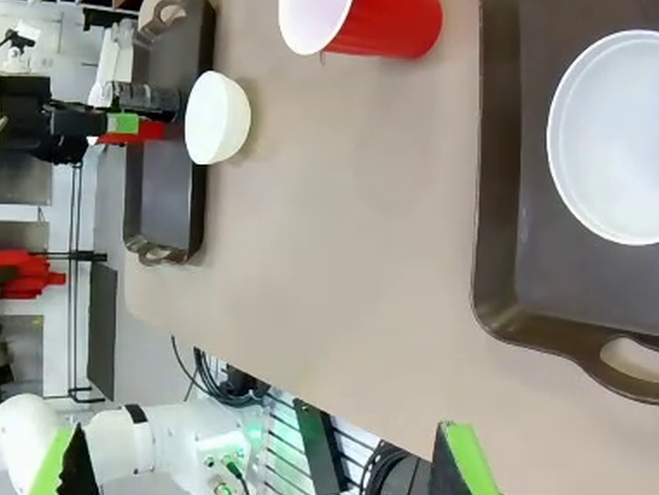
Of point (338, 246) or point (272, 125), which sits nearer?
point (338, 246)

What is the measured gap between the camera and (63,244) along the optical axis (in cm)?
392.9

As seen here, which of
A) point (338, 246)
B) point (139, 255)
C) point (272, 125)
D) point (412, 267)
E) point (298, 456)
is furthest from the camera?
point (139, 255)

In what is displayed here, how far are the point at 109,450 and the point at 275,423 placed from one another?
26.7 cm

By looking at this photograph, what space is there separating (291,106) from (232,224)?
0.586ft

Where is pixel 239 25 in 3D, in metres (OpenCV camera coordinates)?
(-0.110, -0.286, 0.768)

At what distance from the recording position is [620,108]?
1.151 feet

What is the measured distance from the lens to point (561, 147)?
35.8cm

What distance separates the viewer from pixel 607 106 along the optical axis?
13.88 inches

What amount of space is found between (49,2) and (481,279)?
13.765 feet

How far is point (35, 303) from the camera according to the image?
388.4 cm

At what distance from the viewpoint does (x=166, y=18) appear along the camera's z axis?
945mm

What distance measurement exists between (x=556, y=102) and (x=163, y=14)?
79.6 cm

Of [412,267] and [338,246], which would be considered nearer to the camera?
[412,267]

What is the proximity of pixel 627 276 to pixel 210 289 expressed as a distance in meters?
0.577

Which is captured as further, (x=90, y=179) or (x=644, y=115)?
(x=90, y=179)

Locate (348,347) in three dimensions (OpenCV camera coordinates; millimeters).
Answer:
(19, 93, 586)

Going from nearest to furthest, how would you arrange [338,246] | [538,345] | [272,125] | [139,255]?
[538,345], [338,246], [272,125], [139,255]

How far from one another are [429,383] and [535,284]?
13.3 centimetres

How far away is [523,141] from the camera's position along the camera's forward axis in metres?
0.428

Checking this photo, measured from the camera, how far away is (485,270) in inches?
16.97

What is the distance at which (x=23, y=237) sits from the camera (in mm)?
3787

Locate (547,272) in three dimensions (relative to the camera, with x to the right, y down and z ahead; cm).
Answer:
(14.9, 1.6, 41.2)
